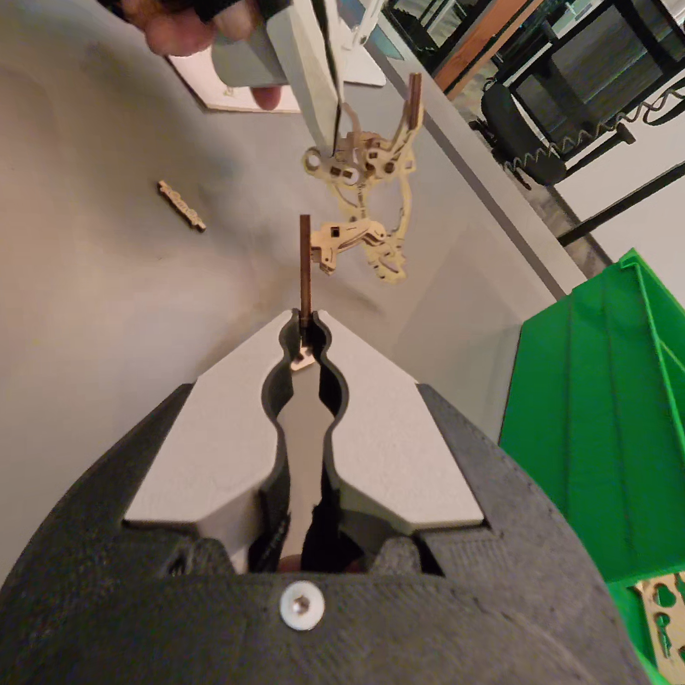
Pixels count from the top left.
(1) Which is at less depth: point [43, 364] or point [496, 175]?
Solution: point [43, 364]
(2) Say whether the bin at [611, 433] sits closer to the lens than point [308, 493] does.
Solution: no
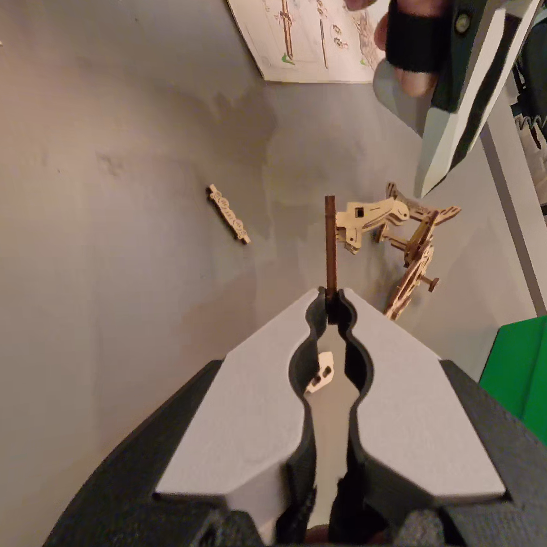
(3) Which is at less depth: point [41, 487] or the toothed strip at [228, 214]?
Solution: point [41, 487]
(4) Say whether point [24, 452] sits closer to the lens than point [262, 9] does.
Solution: yes
